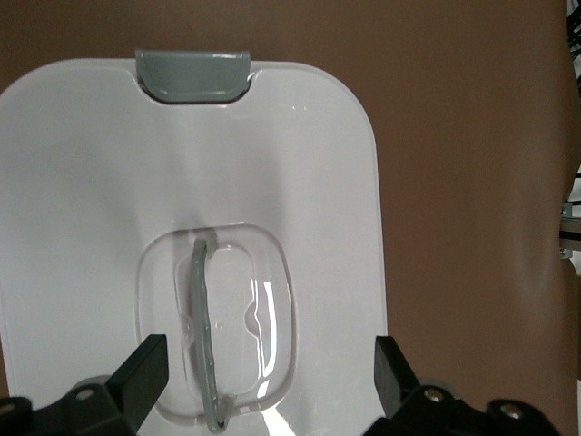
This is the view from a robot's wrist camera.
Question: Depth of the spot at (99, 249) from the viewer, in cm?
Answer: 20.7 cm

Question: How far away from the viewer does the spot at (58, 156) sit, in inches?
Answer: 7.5 in

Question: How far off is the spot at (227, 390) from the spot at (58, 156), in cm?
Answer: 17.8 cm

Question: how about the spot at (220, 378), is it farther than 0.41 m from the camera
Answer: no

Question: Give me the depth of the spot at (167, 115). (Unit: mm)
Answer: 200 mm

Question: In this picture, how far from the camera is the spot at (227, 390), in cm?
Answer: 23.9 cm

